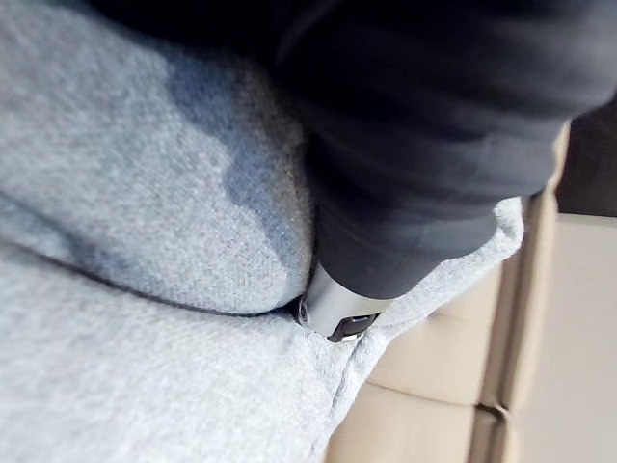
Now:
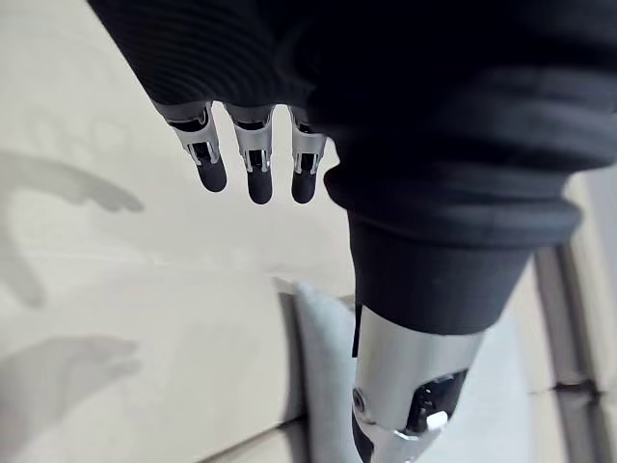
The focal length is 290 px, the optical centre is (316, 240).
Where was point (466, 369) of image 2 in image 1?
on the gripper
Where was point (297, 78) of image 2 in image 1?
on the gripper
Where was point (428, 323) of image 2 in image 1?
on the gripper
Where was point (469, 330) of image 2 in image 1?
on the gripper
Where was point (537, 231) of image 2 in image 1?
on the gripper
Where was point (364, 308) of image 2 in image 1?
on the gripper
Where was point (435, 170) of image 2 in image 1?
on the gripper
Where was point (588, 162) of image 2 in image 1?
on the gripper
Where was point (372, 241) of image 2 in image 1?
on the gripper
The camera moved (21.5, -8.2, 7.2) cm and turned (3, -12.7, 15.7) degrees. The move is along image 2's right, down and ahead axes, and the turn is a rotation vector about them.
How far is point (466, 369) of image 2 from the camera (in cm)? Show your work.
Match in image 1: it moves with the camera, so can't triangulate
Depth ≈ 7.8 cm
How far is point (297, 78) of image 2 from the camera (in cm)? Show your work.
Match in image 1: it moves with the camera, so can't triangulate
Depth ≈ 6.5 cm
